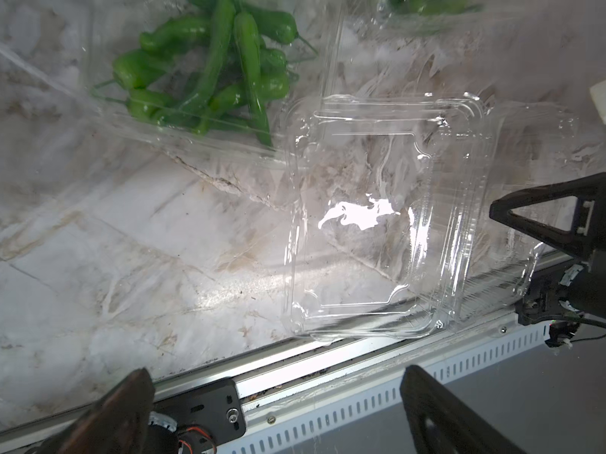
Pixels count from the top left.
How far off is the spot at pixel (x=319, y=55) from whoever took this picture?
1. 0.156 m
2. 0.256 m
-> 2
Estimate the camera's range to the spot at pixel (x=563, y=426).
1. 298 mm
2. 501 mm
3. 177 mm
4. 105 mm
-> 2
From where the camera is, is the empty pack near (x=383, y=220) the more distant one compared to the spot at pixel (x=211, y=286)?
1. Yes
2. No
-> 1
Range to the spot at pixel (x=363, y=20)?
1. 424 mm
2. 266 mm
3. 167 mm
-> 2
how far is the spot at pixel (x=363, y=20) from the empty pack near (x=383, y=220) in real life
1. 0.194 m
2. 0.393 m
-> 1
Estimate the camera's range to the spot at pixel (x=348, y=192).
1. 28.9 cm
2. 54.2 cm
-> 1
